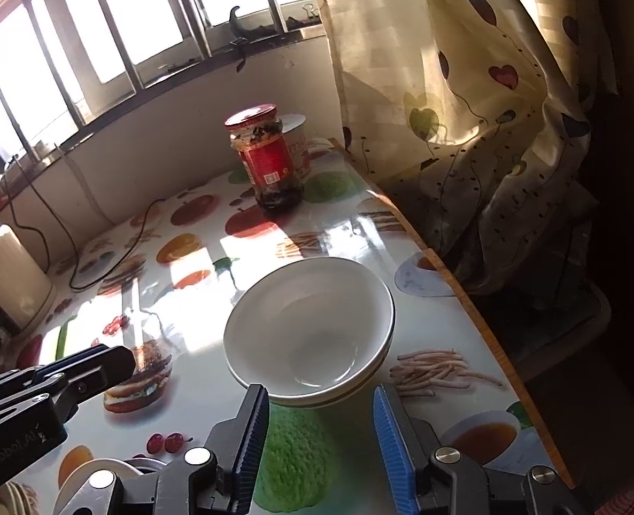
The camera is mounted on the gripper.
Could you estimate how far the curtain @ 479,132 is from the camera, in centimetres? Around 42.4 centimetres.
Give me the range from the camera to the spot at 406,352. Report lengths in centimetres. The spot at 406,352 sits about 22.8 centimetres away.
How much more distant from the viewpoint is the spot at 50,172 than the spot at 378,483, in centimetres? Depth difference is 34.7 centimetres.
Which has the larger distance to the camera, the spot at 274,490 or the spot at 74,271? The spot at 74,271 is further away.
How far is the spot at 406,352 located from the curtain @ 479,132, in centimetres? It comes to 37.1 centimetres.
